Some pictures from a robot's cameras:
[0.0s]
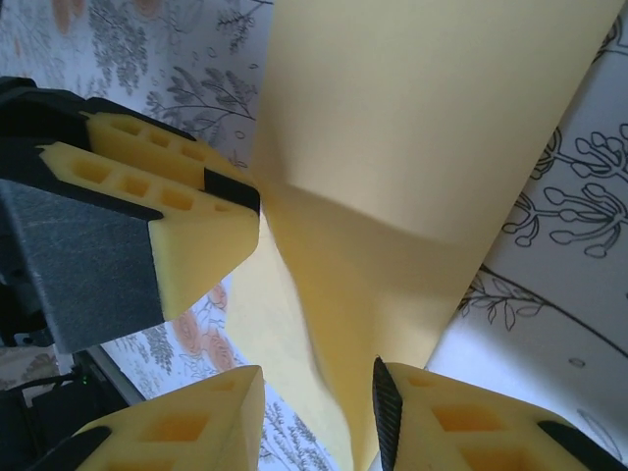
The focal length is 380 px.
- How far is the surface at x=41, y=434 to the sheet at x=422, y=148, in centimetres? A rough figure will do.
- Around 48 cm, point to point.
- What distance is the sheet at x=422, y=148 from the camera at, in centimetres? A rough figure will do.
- Looks like 10 cm.
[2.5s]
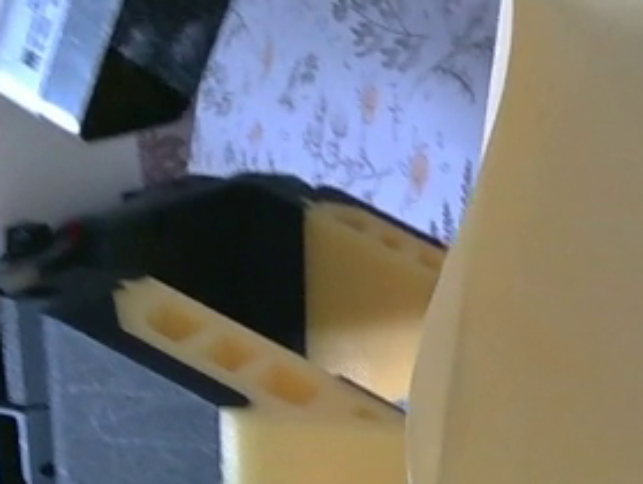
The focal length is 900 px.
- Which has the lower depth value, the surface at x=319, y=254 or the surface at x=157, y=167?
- It's the surface at x=319, y=254.
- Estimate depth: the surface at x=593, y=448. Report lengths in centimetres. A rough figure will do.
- I'd say 15 cm.
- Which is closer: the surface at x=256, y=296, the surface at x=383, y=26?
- the surface at x=256, y=296
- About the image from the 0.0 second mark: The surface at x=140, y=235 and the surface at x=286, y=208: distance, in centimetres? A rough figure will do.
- About 6 cm, straight-line.
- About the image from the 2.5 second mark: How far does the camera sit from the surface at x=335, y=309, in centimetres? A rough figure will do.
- I'd say 23 cm.
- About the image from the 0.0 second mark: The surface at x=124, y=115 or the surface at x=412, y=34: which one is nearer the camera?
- The surface at x=412, y=34 is closer to the camera.
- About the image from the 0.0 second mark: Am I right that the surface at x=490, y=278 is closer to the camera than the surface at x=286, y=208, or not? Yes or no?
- yes
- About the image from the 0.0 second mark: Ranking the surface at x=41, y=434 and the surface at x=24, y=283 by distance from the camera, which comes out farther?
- The surface at x=41, y=434, I'd say.
